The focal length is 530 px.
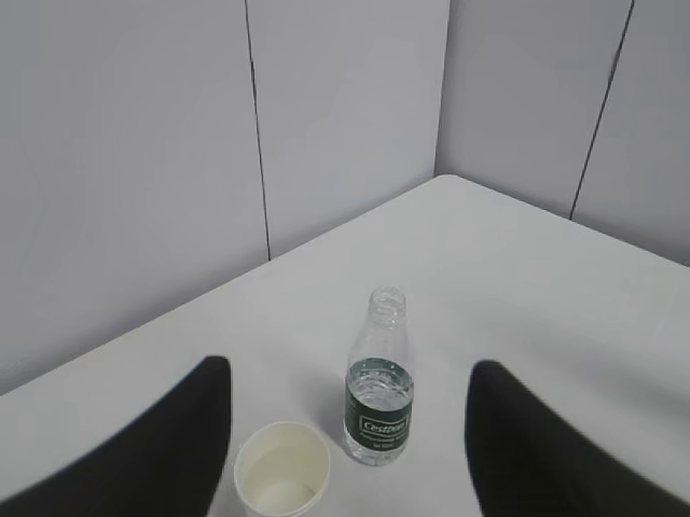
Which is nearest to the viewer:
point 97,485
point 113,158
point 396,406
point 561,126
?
point 97,485

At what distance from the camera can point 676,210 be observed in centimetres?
78.9

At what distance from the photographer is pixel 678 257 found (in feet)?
2.665

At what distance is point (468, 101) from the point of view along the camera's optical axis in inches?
37.85

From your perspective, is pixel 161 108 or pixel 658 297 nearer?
pixel 161 108

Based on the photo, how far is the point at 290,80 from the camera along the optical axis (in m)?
0.690

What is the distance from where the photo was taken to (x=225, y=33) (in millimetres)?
594

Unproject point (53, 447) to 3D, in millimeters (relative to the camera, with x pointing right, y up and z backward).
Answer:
(-272, -193, -498)

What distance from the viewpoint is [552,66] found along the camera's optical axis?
2.733ft

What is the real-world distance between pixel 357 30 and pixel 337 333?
0.422 meters

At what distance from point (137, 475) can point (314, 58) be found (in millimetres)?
689

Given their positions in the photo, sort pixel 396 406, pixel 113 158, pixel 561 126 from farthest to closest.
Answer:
1. pixel 561 126
2. pixel 113 158
3. pixel 396 406

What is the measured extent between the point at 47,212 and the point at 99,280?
103 millimetres

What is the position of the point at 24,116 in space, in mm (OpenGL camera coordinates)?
(-292, 113, -487)

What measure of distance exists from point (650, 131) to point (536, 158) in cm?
18.1

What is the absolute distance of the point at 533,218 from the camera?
2.914ft

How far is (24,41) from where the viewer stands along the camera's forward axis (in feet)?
1.519

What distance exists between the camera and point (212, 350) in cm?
60.6

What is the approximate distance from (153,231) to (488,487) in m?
0.590

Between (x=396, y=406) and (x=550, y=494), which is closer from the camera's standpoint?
(x=550, y=494)

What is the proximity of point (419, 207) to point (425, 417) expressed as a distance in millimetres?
448

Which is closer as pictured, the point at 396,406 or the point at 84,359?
the point at 396,406

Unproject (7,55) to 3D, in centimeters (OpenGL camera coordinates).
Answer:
(-29.0, 15.9, -45.8)
